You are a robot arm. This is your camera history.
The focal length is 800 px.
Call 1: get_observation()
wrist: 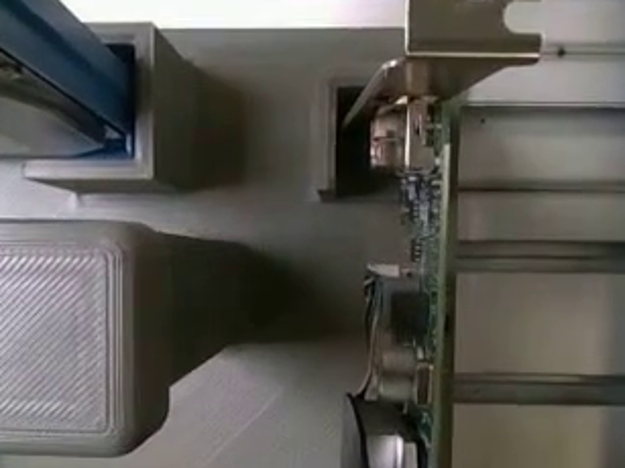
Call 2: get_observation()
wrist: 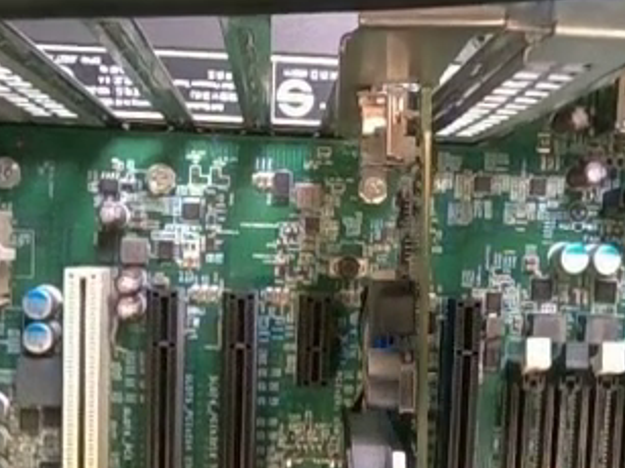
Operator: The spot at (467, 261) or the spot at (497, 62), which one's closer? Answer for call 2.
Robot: spot at (497, 62)
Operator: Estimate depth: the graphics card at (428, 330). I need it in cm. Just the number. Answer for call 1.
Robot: 15.9
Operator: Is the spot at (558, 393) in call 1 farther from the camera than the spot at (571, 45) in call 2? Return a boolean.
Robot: true
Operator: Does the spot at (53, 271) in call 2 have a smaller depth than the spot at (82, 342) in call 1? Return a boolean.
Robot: false
